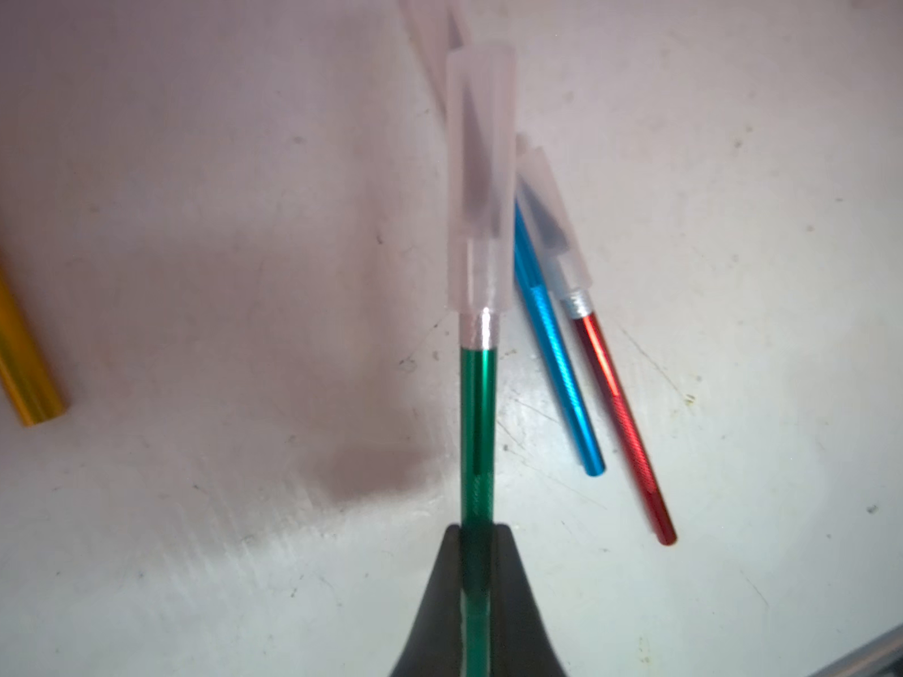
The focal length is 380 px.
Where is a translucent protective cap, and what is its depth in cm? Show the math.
Pixel: (548, 222)
Edges: (528, 231), (568, 217)
Size in the image = √((568 - 528)² + (231 - 217)²) = 42 px
Physical size ≈ 1.2 cm
Distance = focal length · physical size / size in the image = 380 · 1.2 / 42 = 10.9 cm
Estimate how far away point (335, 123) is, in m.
0.099
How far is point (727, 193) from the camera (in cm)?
12.9
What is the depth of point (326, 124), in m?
0.098
